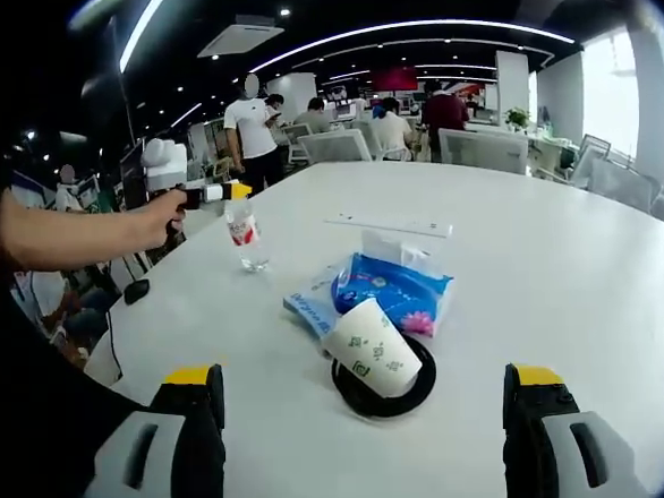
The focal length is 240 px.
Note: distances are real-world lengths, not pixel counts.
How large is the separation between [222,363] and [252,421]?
105 mm

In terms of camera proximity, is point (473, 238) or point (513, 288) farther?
point (473, 238)

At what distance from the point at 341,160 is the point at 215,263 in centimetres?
88.8

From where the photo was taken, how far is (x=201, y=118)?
176.02 inches

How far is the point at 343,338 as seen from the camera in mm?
206

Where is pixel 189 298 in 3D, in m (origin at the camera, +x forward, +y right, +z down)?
(0.437, -0.304, 0.099)

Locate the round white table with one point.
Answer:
[564,281]

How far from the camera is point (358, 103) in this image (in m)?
3.21

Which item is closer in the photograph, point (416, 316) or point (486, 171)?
point (416, 316)

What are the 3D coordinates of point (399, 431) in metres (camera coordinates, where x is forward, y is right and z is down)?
(0.179, 0.062, 0.180)

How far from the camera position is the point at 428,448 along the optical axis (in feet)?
0.51

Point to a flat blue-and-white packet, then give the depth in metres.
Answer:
(307, 311), 0.315 metres

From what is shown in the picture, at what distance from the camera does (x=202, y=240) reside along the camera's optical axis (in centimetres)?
67.6

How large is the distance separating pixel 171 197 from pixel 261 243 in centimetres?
20.6

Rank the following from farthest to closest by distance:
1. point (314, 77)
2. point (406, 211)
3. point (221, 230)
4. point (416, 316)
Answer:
point (314, 77) → point (221, 230) → point (406, 211) → point (416, 316)

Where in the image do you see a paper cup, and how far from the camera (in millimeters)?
(372,348), 198 millimeters

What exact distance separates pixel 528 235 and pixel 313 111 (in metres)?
3.07

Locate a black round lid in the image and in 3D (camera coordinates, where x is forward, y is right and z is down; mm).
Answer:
[411, 391], at (206, 79, 147)

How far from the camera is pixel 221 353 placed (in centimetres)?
30.5

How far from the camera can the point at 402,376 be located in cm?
18.5

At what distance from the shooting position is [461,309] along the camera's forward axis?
0.954 feet

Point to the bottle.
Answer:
[244, 237]

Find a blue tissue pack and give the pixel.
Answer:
(389, 289)
